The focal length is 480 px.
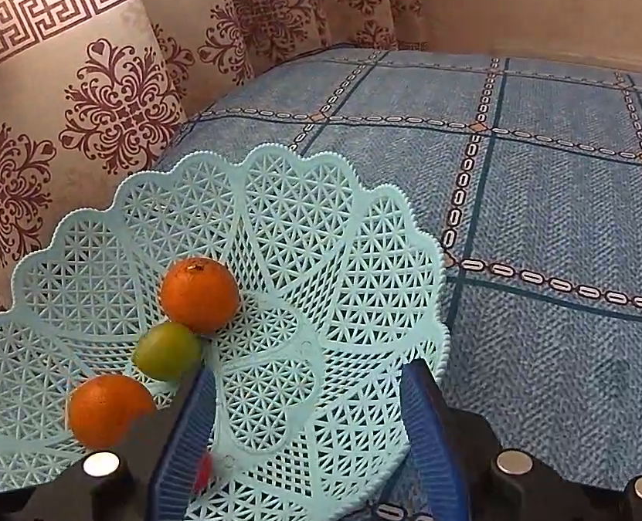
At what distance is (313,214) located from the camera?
0.247m

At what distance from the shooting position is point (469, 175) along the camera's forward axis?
0.933 feet

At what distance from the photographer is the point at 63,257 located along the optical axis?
0.238 m

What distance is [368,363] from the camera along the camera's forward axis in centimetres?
19.8

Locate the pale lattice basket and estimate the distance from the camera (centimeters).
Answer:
[351,236], 23.1 centimeters

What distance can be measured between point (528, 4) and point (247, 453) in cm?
110.4

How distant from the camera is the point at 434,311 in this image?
169 mm

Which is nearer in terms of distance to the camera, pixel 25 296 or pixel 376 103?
pixel 25 296

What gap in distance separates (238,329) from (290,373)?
0.128 feet

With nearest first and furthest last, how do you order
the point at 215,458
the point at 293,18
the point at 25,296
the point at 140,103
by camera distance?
the point at 215,458, the point at 25,296, the point at 140,103, the point at 293,18

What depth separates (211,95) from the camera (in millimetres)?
496

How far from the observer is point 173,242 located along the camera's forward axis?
10.44 inches

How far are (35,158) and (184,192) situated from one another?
0.731 ft

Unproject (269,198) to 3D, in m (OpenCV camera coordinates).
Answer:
(-0.028, -0.034, 0.259)

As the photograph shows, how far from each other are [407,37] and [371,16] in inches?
14.31

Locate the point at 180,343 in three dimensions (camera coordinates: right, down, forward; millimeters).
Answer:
(-65, 38, 212)

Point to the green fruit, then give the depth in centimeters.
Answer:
(168,350), 20.8 centimeters

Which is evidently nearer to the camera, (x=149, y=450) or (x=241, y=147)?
(x=149, y=450)

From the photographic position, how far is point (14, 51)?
31.8cm
